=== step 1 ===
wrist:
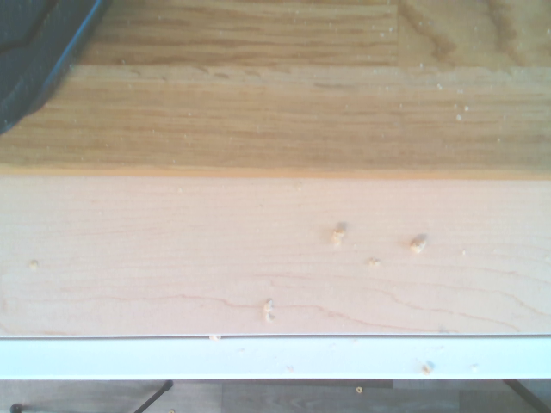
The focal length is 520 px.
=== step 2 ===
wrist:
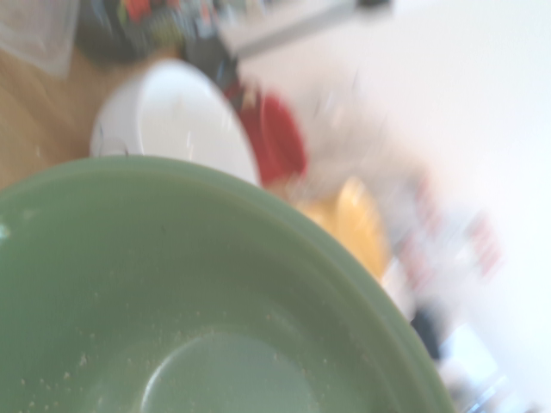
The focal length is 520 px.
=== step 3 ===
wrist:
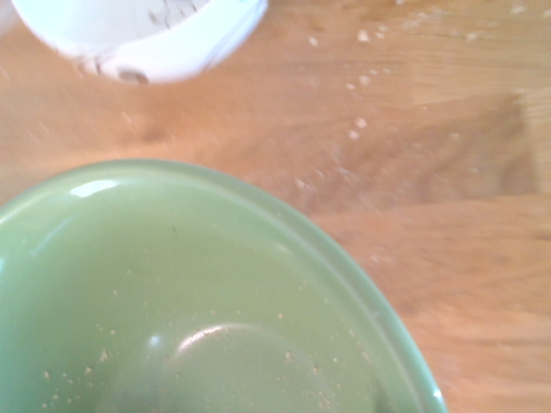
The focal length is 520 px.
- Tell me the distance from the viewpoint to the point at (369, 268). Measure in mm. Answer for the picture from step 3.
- The depth is 249 mm.
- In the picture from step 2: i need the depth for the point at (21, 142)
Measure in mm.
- Around 300 mm.
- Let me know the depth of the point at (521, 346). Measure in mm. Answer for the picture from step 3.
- Roughly 223 mm from the viewpoint.
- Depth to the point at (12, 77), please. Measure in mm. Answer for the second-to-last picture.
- Estimated at 307 mm.
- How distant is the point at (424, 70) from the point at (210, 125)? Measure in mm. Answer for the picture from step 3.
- 117 mm
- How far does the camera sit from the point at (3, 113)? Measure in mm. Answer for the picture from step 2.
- 296 mm from the camera.
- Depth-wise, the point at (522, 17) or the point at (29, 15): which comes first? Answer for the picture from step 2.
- The point at (29, 15) is the nearer one.
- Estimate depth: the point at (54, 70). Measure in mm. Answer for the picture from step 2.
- Roughly 334 mm from the viewpoint.
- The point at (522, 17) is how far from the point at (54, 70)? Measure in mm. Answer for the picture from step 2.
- The distance is about 475 mm.
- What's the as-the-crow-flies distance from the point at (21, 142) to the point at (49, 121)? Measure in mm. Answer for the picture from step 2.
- My estimate is 27 mm.
